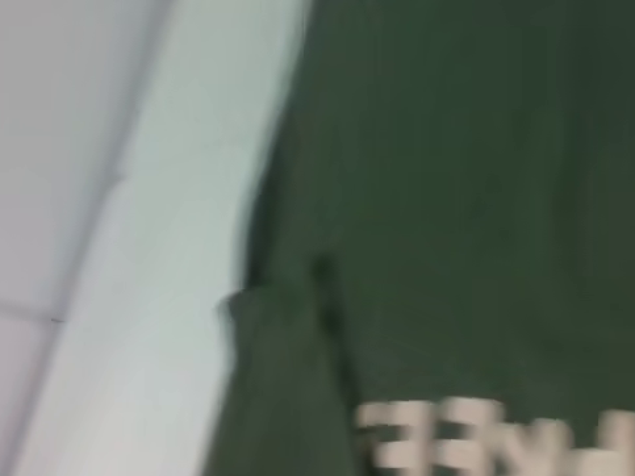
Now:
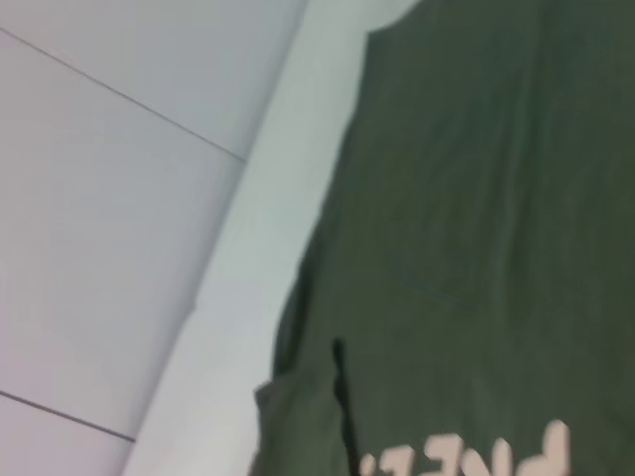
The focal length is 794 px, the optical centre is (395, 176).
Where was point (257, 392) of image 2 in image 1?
[223, 303]
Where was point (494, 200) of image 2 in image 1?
[522, 122]
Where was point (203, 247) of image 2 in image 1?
[123, 108]
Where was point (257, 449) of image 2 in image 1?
[229, 369]
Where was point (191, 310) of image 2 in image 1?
[114, 179]
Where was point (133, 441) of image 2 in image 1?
[60, 322]
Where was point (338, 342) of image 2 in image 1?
[323, 260]
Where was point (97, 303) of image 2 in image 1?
[7, 173]
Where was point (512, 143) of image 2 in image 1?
[542, 52]
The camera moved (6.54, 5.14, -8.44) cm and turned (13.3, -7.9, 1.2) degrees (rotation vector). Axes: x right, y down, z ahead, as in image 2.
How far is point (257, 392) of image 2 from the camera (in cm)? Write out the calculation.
Same point in image 1: (223, 303)
Lens distortion: small
Without the rotation = (223, 303) rotated by (-13.3, 7.9, -1.2) degrees = (333, 501)
Parallax in y = 501 - 392 = 109 px
Pixels from centre = 501 - 176 = 325 px
Depth = (focal length * move down - pixels from centre * move ahead) / parallax = (794 * 5.14 - 325 * (-8.44)) / 109 = (4081.16 - (-2743)) / 109 = 6824.16 / 109 = 62.6 cm
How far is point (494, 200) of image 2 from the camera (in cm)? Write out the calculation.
Same point in image 1: (522, 122)
Lens distortion: small
Without the rotation = (522, 122) rotated by (-13.3, 7.9, -1.2) degrees = (641, 305)
Parallax in x = 641 - 494 = 147 px
Pixels from centre = 641 - 395 = 246 px
Depth = (focal length * move right - pixels from centre * move ahead) / parallax = (794 * 6.54 - 246 * (-8.44)) / 147 = (5192.76 - (-2076.24)) / 147 = 7269 / 147 = 49.4 cm
